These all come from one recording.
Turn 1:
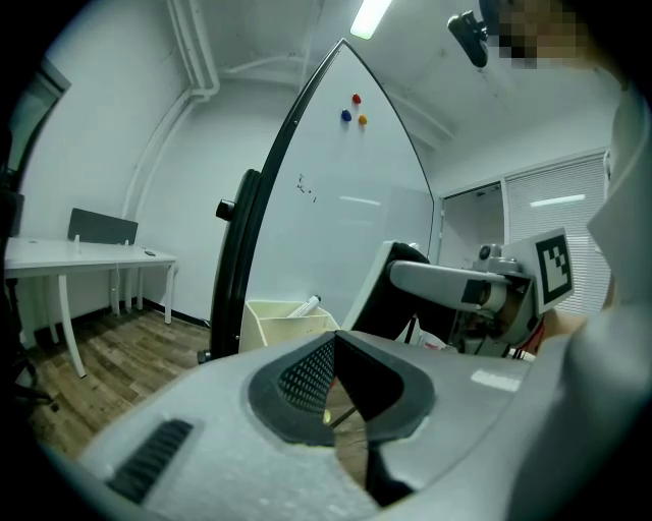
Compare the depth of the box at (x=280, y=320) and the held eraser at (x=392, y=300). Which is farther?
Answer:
the box
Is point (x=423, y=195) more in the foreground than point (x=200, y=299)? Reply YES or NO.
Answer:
YES
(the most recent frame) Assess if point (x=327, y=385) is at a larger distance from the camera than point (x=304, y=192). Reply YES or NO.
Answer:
NO
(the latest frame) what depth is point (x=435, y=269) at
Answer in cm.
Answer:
10.2 centimeters
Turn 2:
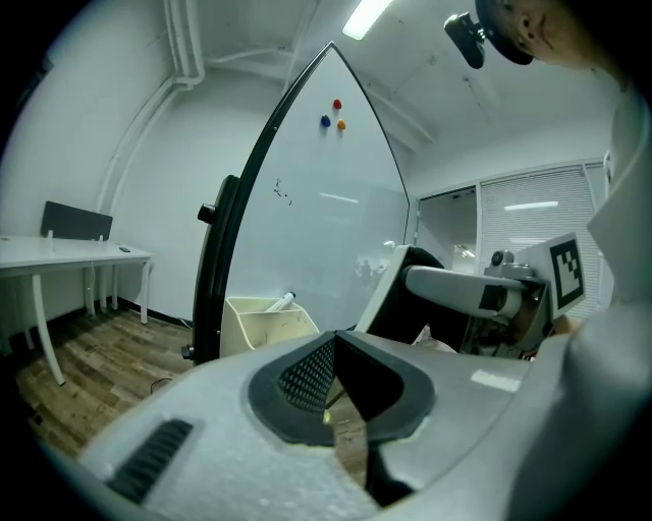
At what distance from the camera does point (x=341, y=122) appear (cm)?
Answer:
32.5 centimeters
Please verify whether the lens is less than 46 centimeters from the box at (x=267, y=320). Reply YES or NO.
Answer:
YES
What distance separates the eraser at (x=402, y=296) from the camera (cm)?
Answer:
11.7 centimeters
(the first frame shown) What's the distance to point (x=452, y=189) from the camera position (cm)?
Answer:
181.0 centimeters
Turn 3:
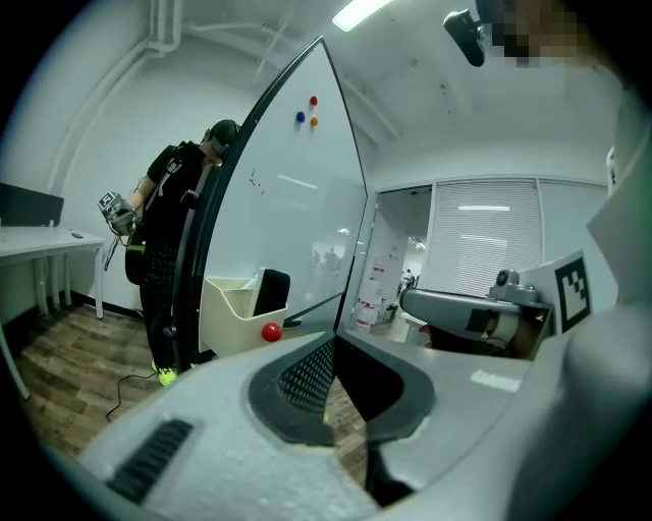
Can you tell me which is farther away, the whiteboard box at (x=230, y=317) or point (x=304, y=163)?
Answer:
point (x=304, y=163)
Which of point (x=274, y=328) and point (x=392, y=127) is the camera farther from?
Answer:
point (x=392, y=127)
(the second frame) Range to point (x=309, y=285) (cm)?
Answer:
34.2 centimeters
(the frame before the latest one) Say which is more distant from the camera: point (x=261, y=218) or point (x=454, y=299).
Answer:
point (x=261, y=218)
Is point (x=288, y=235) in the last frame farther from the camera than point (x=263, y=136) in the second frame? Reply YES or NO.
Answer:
YES
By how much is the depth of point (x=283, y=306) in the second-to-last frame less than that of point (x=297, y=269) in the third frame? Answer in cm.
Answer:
22.4 centimeters
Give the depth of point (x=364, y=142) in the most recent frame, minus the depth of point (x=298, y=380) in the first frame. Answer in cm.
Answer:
236.9 centimeters
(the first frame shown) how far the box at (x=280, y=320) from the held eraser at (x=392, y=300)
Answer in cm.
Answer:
13.1 centimeters
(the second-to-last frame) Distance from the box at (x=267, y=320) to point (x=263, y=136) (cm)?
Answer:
28.3 centimeters
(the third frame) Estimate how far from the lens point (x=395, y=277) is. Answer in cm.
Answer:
322.3 centimeters
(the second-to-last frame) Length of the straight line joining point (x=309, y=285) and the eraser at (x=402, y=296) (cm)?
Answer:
25.0 centimeters
